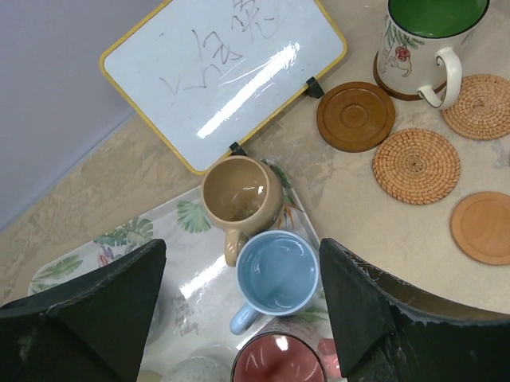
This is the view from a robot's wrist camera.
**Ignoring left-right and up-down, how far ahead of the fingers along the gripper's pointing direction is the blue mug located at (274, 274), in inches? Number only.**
4.5

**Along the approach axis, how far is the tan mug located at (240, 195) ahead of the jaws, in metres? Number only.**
0.215

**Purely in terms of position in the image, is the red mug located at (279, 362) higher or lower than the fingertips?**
lower

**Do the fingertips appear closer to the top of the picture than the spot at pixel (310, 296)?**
yes

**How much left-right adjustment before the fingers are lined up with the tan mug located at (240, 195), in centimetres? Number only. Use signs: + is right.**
-1.7

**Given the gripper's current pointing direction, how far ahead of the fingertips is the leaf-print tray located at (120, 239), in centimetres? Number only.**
19.2

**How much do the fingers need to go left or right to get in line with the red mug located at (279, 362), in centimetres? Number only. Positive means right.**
+2.7

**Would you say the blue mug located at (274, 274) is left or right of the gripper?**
right

